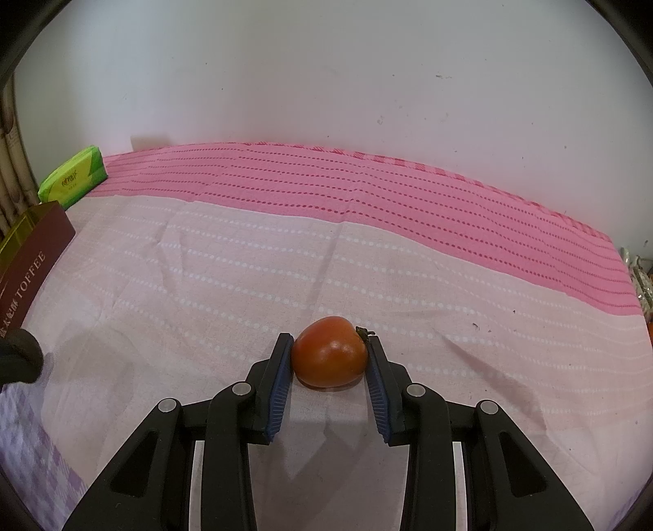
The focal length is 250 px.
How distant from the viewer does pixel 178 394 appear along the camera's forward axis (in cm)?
10.5

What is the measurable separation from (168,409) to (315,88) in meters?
0.323

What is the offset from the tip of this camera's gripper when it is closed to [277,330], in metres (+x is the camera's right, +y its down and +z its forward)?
(-0.028, -0.007, 0.005)

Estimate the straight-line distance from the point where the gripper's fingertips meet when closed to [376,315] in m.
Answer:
0.033

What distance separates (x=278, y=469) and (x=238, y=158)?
304mm

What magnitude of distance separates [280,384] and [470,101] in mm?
322

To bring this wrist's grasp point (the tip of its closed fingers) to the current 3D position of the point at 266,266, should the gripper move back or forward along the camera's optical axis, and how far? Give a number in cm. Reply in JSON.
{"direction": "forward", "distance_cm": 3.4}

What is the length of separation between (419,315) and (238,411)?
0.372 ft

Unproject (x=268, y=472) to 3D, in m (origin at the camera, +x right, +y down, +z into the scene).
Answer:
(-0.026, 0.087, 0.085)

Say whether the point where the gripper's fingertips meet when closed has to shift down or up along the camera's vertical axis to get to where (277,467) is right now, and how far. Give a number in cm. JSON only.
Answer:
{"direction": "down", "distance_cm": 4.9}

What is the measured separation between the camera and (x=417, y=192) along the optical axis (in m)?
0.232

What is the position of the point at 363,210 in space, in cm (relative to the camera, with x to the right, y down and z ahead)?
(3.1, -5.5, 20.5)

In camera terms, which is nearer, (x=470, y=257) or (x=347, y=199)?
(x=470, y=257)

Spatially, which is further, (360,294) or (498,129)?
(498,129)

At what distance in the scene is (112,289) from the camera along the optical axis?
0.143m

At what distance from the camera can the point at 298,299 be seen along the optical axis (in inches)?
5.80

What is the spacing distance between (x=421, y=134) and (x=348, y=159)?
0.096 metres

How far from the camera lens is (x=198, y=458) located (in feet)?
0.280

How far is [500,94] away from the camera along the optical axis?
178mm

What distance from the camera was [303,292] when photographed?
0.150 meters

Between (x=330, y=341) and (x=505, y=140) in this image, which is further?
(x=505, y=140)

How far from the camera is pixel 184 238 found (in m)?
0.179

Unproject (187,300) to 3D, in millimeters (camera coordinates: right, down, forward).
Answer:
(-88, 15, 142)

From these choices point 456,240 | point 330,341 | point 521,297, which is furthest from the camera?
point 456,240

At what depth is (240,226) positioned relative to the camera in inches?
7.42

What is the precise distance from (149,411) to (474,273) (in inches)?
9.12

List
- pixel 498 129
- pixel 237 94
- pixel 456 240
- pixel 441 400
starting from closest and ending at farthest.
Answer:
pixel 441 400
pixel 456 240
pixel 498 129
pixel 237 94
